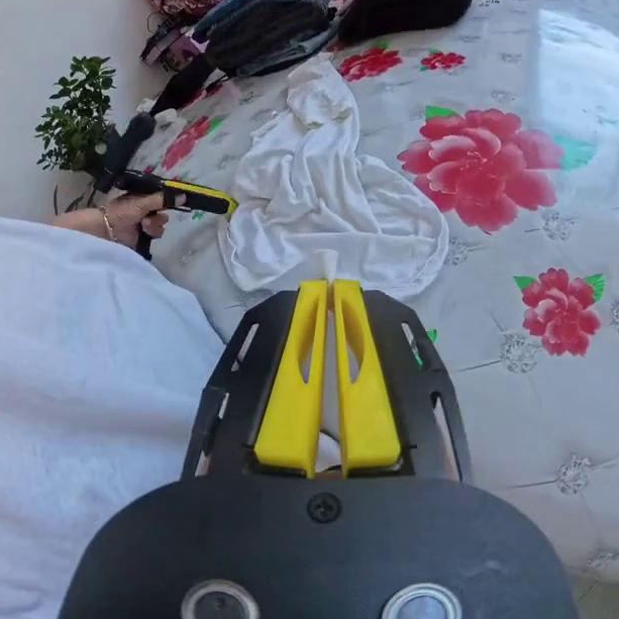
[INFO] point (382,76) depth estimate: 43.2 cm
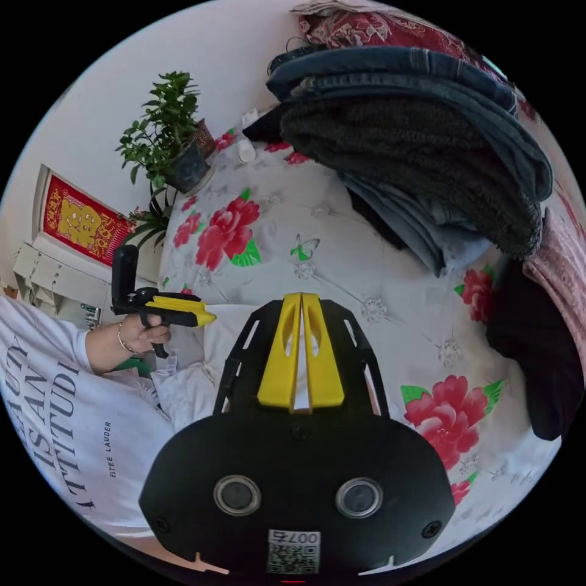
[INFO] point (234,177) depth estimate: 46.7 cm
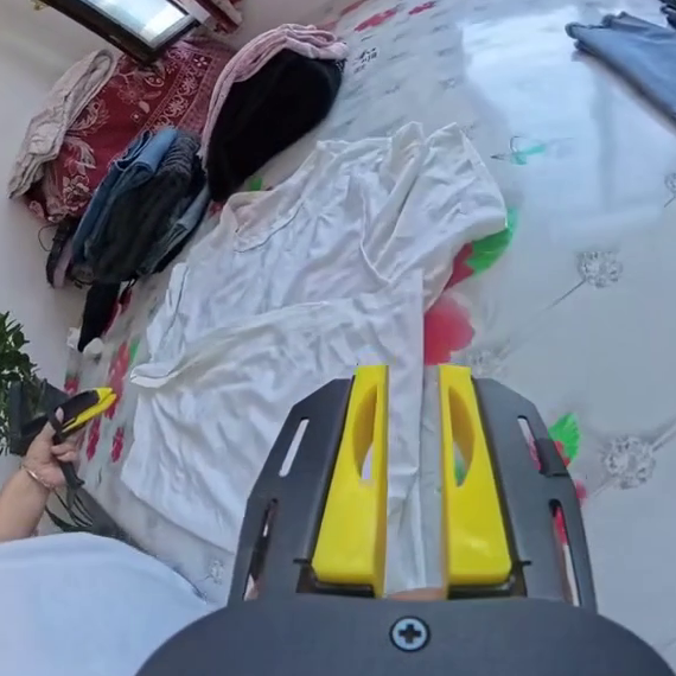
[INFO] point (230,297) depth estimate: 51.3 cm
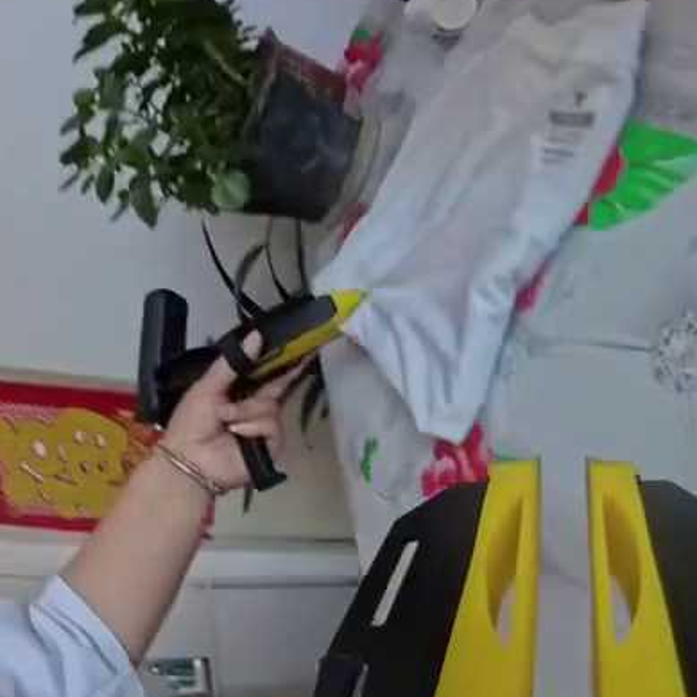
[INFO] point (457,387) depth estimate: 25.2 cm
